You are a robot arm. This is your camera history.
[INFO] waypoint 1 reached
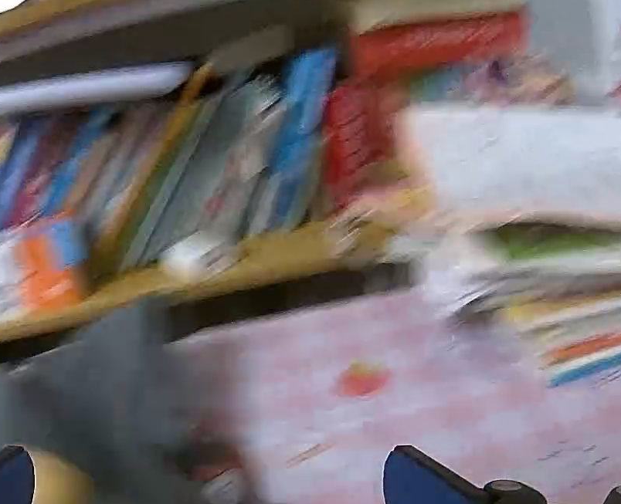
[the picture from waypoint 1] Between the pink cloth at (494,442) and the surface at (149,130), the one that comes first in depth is the pink cloth at (494,442).
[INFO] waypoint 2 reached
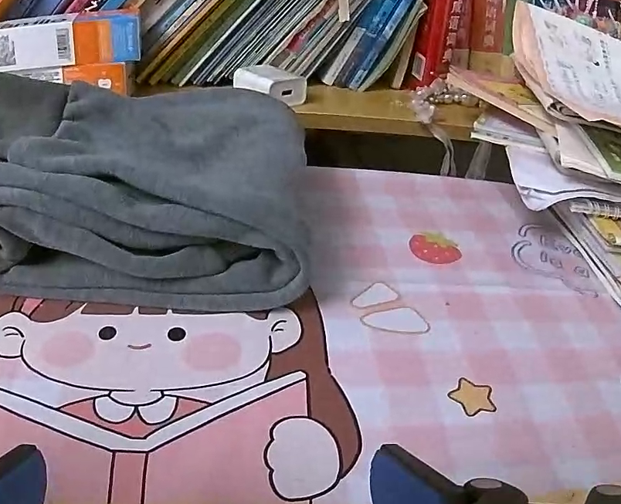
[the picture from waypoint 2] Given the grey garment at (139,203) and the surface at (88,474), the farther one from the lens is the grey garment at (139,203).
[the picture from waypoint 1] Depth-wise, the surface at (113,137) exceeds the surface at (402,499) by 42.5 cm.
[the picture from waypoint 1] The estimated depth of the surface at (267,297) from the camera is 57.3 cm.
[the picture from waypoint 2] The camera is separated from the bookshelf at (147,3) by 48.9 cm.
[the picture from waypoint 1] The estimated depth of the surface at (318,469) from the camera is 34.7 cm.
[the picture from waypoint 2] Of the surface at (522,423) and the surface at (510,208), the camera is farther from the surface at (510,208).
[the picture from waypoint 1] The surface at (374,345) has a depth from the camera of 47.1 cm.
